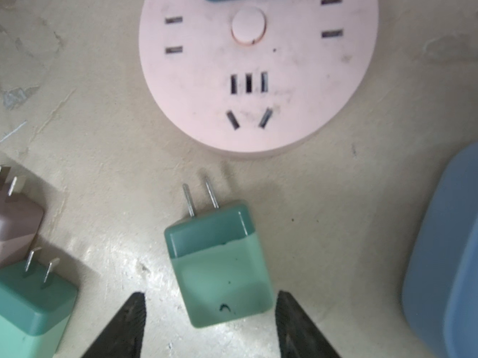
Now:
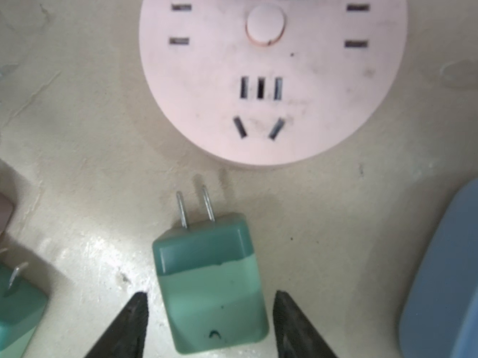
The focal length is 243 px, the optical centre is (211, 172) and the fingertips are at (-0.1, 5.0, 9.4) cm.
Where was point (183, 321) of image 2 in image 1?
[196, 298]
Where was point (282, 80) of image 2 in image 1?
[267, 74]
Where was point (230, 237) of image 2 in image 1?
[232, 219]
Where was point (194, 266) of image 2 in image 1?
[202, 247]
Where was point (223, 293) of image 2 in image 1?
[229, 270]
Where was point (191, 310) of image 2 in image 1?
[202, 286]
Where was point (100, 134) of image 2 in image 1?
[112, 140]
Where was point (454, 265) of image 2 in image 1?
[446, 230]
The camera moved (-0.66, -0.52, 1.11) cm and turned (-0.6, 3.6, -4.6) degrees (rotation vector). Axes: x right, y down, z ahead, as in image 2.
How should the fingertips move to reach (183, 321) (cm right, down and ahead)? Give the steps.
Same point in image 1: (196, 298)
Lens distortion: small
With the camera's turn undone = (196, 298) rotated by (0.6, -3.6, 4.6) degrees = (171, 293)
Disparity in y = 293 - 321 = -28 px
Pixels from centre = 293 - 172 = 121 px
Depth = (focal length * move down - pixels from centre * move ahead) / disparity = (243 * (-0.52) - 121 * 1.11) / (-28) = (-126.36 - 134.31) / (-28) = -260.67 / (-28) = 9.3 cm
Right of the camera ~ -1.1 cm
Down from the camera ~ 5.4 cm
Offset = (right, down, depth) - fingertips = (-1.1, 5.4, 9.3) - (-0.1, 5.0, 9.4) = (-1.0, 0.4, -0.1) cm
Between the fingers? yes
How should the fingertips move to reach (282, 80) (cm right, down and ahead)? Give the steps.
Same point in image 1: (267, 74)
Lens distortion: small
With the camera's turn undone = (267, 74) rotated by (0.6, -3.6, 4.6) degrees = (259, 77)
Disparity in x = 259 - 282 = -23 px
Pixels from centre = 259 - 211 = 48 px
Depth = (focal length * move right - pixels from centre * move ahead) / disparity = (243 * (-0.66) - 48 * 1.11) / (-23) = (-160.38 - 53.28) / (-23) = -213.66 / (-23) = 9.3 cm
Right of the camera ~ 2.7 cm
Down from the camera ~ -3.3 cm
Offset = (right, down, depth) - fingertips = (2.7, -3.3, 9.3) - (-0.1, 5.0, 9.4) = (2.8, -8.3, -0.1) cm
Between the fingers? no
